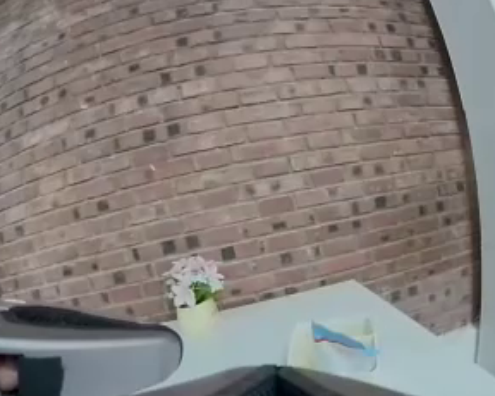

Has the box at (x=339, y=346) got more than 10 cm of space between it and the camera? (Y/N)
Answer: Y
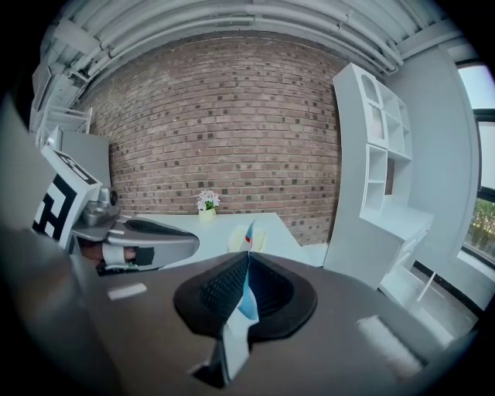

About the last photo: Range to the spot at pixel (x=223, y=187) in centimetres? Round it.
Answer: 84 cm
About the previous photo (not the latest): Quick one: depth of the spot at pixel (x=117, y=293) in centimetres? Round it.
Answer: 78 cm
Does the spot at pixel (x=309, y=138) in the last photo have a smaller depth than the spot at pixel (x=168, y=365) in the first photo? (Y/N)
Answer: N
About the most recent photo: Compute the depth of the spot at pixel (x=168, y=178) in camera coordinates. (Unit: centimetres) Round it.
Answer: 80 cm
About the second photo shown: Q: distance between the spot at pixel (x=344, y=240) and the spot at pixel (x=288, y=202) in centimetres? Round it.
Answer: 57 cm
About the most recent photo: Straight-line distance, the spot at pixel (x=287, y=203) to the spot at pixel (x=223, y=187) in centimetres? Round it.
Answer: 51 cm
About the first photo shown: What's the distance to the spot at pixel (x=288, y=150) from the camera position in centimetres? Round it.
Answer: 80 cm
